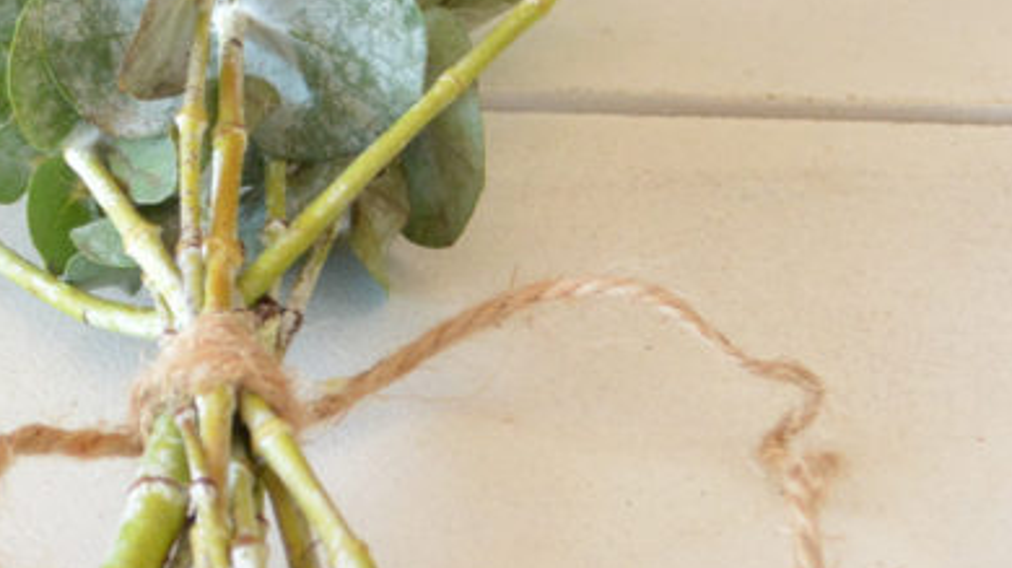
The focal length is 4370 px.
How far does the camera sit from the round green eucalyptus leaf at pixel column 445, row 151?
(A) 14.8 centimetres
(B) 32.1 centimetres
(C) 69.9 centimetres
-> C
How long is the round green eucalyptus leaf at pixel column 445, row 151?
(A) 3.8 centimetres
(B) 5.4 centimetres
(C) 7.8 centimetres
-> A
What's the camera depth reading for the twine knot at pixel column 224, row 364?
(A) 39.7 centimetres
(B) 25.1 centimetres
(C) 62.9 centimetres
-> C
